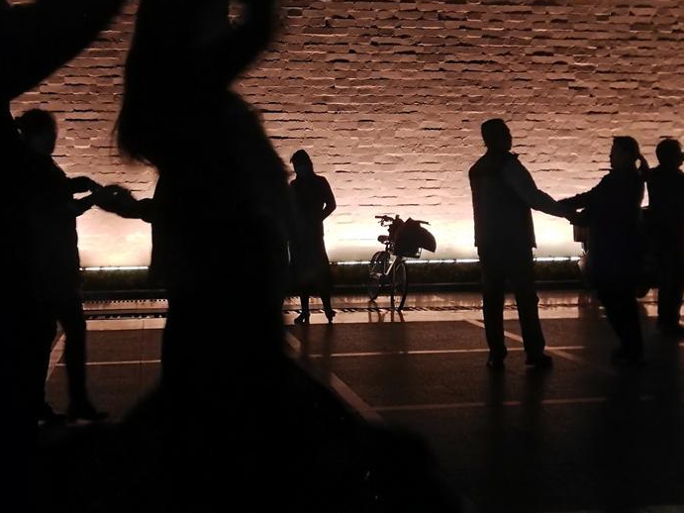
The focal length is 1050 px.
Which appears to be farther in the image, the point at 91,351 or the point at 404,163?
the point at 404,163

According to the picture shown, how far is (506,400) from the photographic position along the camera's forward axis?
717 centimetres

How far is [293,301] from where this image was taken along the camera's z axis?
13898 mm

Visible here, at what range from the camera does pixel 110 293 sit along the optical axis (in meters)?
14.4

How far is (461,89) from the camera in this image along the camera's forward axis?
1621 centimetres

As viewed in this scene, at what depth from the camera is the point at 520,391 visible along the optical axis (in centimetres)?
748

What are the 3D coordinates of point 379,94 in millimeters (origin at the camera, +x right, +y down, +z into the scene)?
(572, -2471, 15981)

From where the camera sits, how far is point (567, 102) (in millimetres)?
16563

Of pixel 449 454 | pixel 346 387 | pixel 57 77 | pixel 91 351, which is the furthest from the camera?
pixel 57 77

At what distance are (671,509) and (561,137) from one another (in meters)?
12.5

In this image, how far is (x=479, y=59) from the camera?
638 inches

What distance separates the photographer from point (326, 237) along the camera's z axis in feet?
52.3

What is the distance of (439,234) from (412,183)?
905mm

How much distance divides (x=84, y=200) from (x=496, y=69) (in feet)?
43.2

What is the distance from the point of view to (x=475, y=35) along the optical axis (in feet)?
53.0

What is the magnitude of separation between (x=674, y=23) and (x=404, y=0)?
4386 mm

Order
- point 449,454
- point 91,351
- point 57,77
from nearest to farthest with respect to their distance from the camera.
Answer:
point 449,454 → point 91,351 → point 57,77

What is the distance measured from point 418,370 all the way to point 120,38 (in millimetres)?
8929

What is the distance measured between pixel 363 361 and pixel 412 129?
25.7ft

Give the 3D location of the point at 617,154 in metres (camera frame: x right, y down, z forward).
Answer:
(2.24, -0.83, 8.63)

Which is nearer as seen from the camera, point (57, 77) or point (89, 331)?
point (89, 331)

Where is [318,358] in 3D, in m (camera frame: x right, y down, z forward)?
(-0.21, 0.87, 9.03)

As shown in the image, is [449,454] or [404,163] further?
[404,163]
